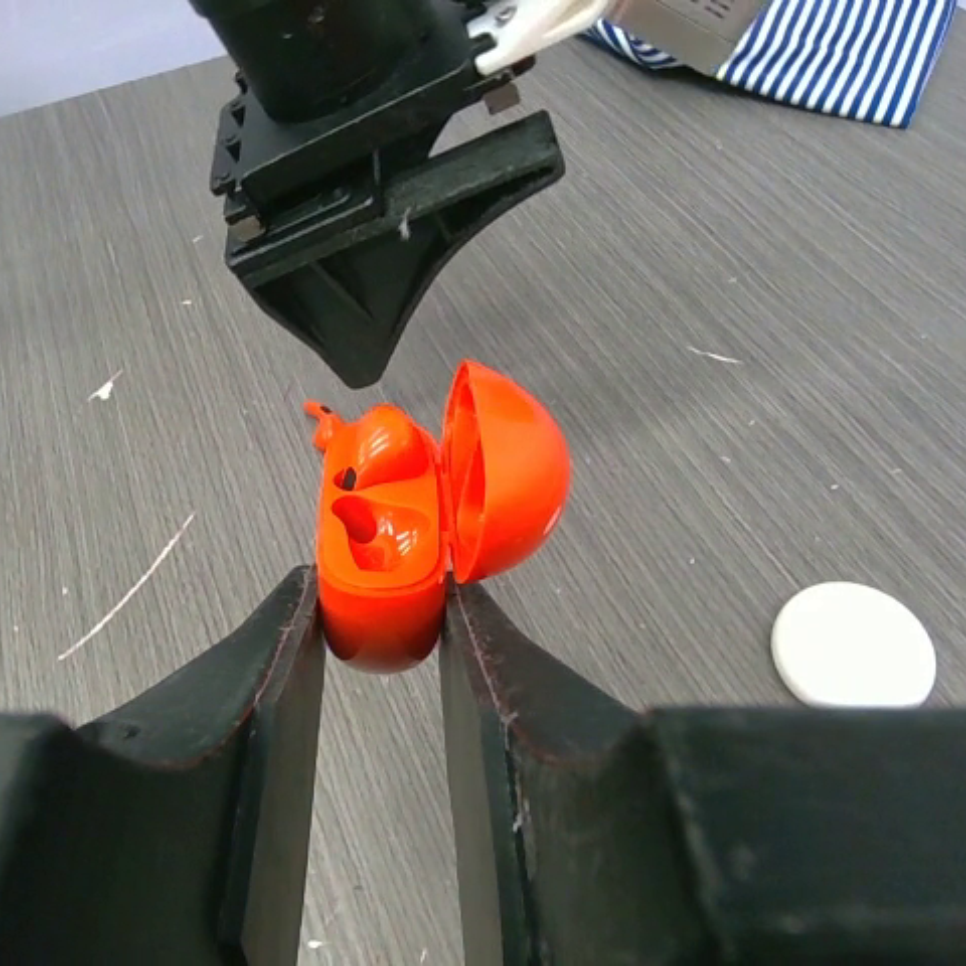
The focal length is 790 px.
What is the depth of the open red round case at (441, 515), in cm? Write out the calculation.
True span ≈ 3.8 cm
Edge pixels: (318, 522), (559, 509)
Span in the image = √((559 - 318)² + (522 - 509)²) = 241 px
Distance = focal length · true span / span in the image = 790 · 3.8 / 241 = 12.5 cm
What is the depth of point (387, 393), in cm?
36.8
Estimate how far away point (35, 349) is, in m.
0.411
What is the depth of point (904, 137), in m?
0.449
